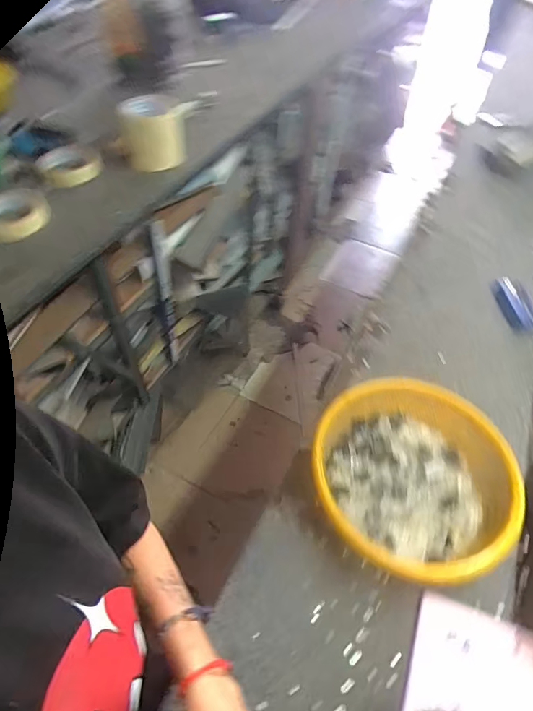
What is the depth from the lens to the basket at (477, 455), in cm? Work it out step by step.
Edges: (313, 481), (524, 481)
True size across the view ≈ 25.4 cm
Size in the image = 524 - 313 = 211 px
Focal length ≈ 420 px
Distance = focal length · true size / size in the image = 420 · 25.4 / 211 = 50.6 cm
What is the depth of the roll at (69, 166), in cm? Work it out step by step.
Edges: (40, 175), (100, 157)
True size across the view ≈ 10.8 cm
Size in the image = √((100 - 40)² + (175 - 157)²) = 63 px
Distance = focal length · true size / size in the image = 420 · 10.8 / 63 = 72.0 cm
